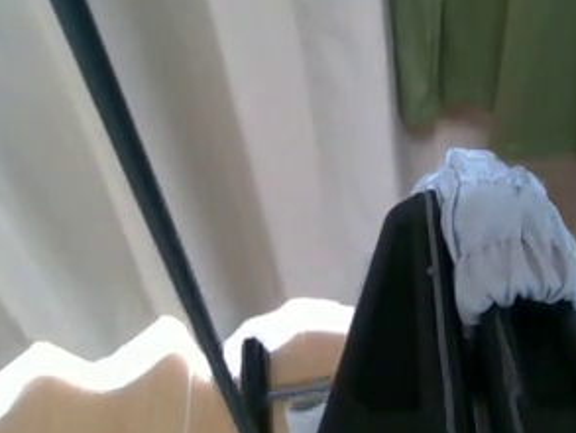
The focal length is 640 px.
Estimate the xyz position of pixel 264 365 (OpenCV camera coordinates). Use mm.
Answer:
(-36, 215, 952)

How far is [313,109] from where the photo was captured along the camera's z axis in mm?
736

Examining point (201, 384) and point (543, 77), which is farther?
point (201, 384)

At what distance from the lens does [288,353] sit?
3.154 ft

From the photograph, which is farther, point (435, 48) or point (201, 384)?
point (201, 384)

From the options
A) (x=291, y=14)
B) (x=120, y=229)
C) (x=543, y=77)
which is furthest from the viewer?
(x=120, y=229)

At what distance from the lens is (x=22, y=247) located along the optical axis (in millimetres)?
832

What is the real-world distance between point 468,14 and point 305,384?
55.5 cm

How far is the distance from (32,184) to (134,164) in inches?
11.42

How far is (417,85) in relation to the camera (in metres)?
0.622

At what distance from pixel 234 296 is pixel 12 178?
311mm

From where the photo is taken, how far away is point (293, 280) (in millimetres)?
944

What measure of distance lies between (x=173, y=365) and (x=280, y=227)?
0.283 meters

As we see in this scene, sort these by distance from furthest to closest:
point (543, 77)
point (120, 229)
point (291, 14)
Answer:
point (120, 229) > point (291, 14) > point (543, 77)

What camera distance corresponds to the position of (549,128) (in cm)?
54.5

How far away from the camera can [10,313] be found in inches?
37.95

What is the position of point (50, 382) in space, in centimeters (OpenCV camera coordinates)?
(-35.0, 24.7, 102.0)

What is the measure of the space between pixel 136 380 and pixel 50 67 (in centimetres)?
47.2

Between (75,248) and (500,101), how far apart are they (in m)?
0.557

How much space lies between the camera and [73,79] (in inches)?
29.39

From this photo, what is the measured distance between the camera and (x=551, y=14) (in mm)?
478

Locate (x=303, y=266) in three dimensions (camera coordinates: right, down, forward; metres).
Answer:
(0.020, 0.069, 0.919)

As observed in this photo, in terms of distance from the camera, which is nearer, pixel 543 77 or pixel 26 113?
pixel 543 77
